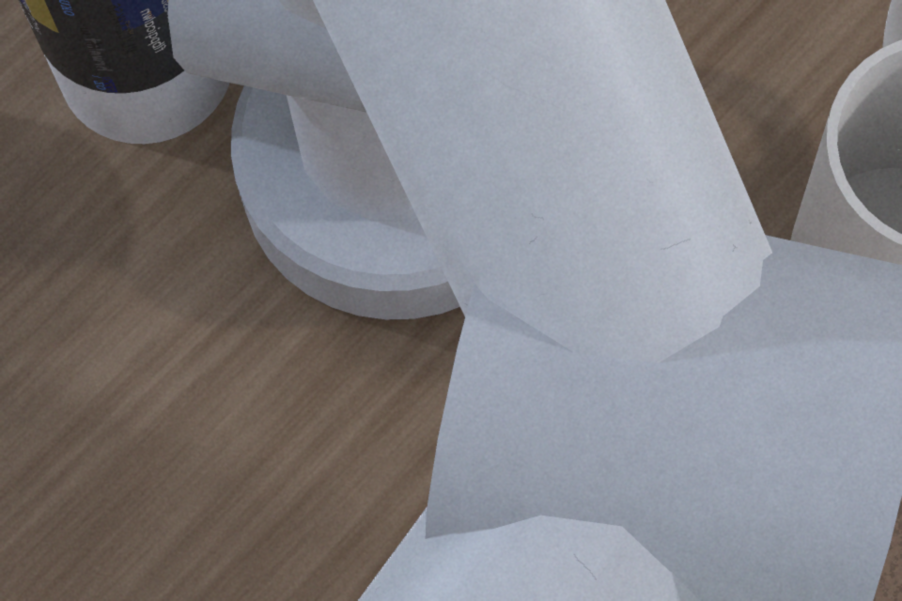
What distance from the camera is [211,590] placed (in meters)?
0.680

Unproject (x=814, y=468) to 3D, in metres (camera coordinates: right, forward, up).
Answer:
(0.067, 0.403, -0.031)

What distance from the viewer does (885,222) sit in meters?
0.710

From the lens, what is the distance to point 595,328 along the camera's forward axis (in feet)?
1.333

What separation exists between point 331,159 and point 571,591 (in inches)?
10.30

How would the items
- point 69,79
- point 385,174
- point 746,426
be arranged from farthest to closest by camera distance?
1. point 69,79
2. point 385,174
3. point 746,426

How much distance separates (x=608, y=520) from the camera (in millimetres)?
413

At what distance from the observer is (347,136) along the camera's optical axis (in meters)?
0.625

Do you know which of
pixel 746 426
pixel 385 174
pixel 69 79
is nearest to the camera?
pixel 746 426

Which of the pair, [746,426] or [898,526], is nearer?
[746,426]

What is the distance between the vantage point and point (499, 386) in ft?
1.343

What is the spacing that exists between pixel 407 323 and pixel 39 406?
0.398ft

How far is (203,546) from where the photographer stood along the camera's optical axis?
685 mm

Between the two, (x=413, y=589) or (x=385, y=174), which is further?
(x=385, y=174)

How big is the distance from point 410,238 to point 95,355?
0.369ft

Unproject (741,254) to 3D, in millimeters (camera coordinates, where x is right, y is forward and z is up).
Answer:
(55, 414, 9)

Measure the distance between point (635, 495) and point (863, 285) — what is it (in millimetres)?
60

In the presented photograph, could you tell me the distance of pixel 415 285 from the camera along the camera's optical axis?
0.678 metres

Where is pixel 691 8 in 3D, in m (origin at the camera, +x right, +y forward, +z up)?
(0.082, 0.742, 0.099)

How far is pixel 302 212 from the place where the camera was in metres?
0.684

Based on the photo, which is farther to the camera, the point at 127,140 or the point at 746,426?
the point at 127,140

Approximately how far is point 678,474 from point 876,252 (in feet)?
0.771

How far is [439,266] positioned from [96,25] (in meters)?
0.127
